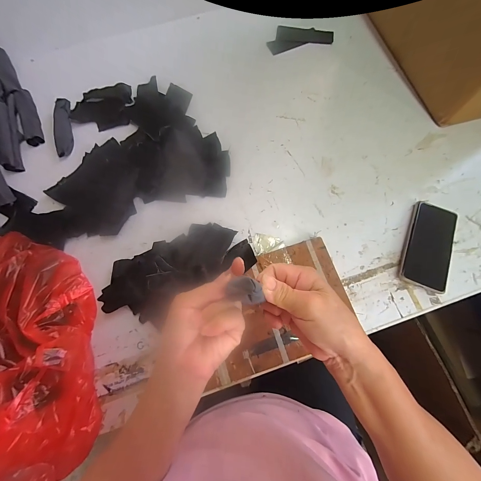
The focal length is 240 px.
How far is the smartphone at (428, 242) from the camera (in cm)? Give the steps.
Edges: (434, 205), (420, 287)
Actual span parallel to the image plane ≈ 14.9 cm
Span in the image = √((434 - 420)² + (287 - 205)²) = 83 px
Depth = focal length · actual span / span in the image = 240 · 14.9 / 83 = 43.1 cm
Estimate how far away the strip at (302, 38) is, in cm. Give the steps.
Edges: (266, 45), (332, 32)
Actual span parallel to the image plane ≈ 17.1 cm
Span in the image = √((332 - 266)² + (45 - 32)²) = 67 px
Depth = focal length · actual span / span in the image = 240 · 17.1 / 67 = 61.3 cm
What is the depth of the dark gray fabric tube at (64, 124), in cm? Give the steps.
Edges: (60, 98), (65, 157)
Actual span parallel to the image plane ≈ 12.9 cm
Span in the image = √((65 - 60)² + (157 - 98)²) = 59 px
Depth = focal length · actual span / span in the image = 240 · 12.9 / 59 = 52.5 cm
